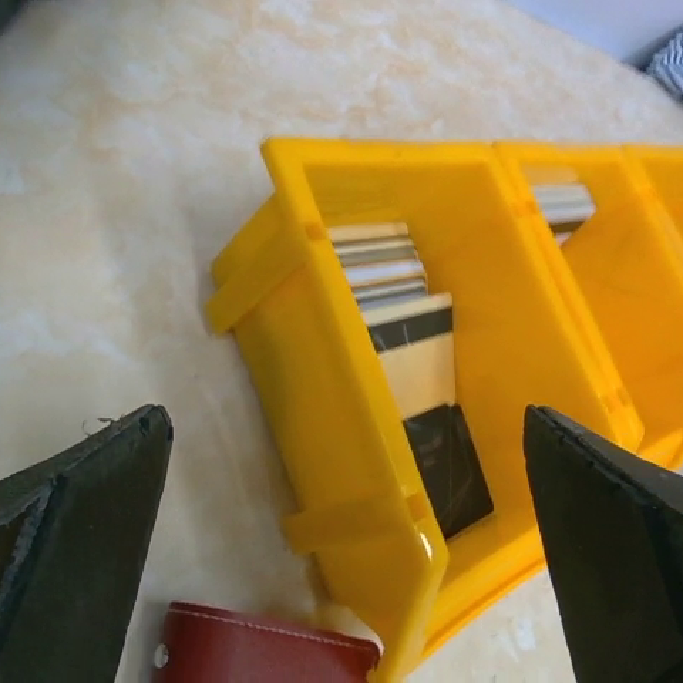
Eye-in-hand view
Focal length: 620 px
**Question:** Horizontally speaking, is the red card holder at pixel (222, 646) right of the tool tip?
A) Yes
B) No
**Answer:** B) No

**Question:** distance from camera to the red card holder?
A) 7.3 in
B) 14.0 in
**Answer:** A) 7.3 in

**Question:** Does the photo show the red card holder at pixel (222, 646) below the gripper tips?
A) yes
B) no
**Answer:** A) yes

